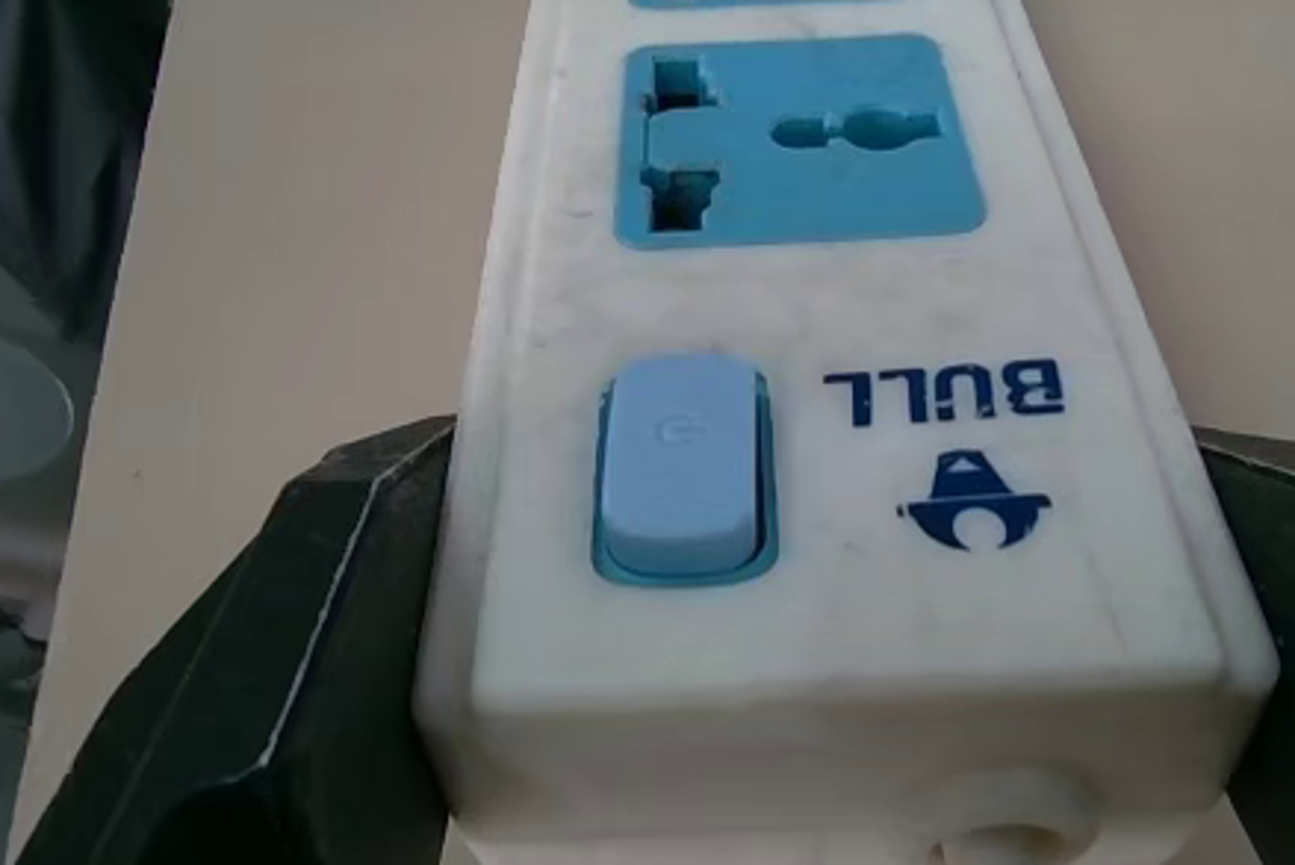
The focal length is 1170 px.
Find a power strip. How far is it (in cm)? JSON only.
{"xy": [836, 577], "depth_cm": 7.5}
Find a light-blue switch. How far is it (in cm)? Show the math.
Location: (679, 479)
Opposite edges: (603, 464), (759, 464)
Span in pixels = 759 - 603 = 156 px
Real span ~ 1.1 cm
Depth = focal length * real span / span in pixels = 1170 * 1.1 / 156 = 8.2 cm
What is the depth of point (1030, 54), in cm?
11.9
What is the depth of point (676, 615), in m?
0.074
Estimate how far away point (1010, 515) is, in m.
0.078
